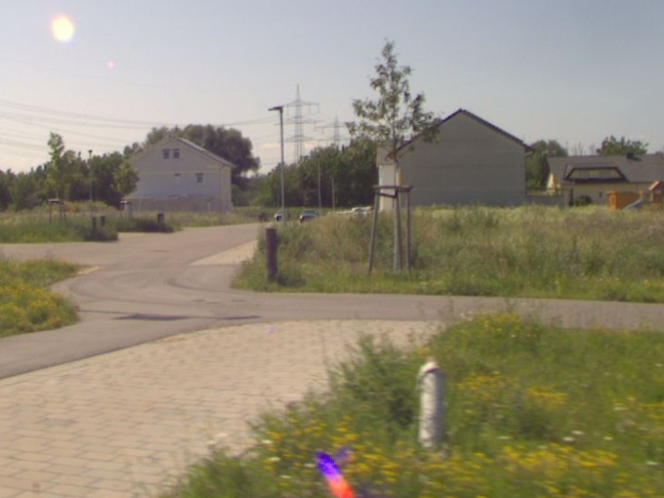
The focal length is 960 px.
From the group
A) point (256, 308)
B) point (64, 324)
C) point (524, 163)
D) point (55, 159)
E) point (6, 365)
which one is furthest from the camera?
point (524, 163)

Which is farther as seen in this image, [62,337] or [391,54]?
[391,54]

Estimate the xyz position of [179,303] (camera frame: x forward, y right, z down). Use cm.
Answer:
(1551, -249, 85)

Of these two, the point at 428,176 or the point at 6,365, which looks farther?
the point at 428,176

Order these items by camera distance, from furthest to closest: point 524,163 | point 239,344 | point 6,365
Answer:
point 524,163 → point 239,344 → point 6,365

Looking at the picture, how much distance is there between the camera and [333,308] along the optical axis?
14.0m

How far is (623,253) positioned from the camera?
2499 cm

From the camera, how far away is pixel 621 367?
9024 mm

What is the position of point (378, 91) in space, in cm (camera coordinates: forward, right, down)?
(1873, 87, -292)

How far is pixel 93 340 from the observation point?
1053 cm

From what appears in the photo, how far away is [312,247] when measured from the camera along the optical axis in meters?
24.6

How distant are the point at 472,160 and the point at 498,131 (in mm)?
3071

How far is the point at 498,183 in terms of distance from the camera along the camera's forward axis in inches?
3202

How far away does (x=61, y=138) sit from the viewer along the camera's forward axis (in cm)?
4241

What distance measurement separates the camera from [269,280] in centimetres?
1781

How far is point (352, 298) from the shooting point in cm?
1579

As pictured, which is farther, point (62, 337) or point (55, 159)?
point (55, 159)

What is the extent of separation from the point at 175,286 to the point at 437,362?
37.8 ft

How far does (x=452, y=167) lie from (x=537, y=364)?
73114 millimetres

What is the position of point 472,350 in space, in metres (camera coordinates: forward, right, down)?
(9.50, 1.29, 0.91)

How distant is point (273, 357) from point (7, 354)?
269 cm

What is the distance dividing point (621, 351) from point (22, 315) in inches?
282

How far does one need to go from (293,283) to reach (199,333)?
21.9ft
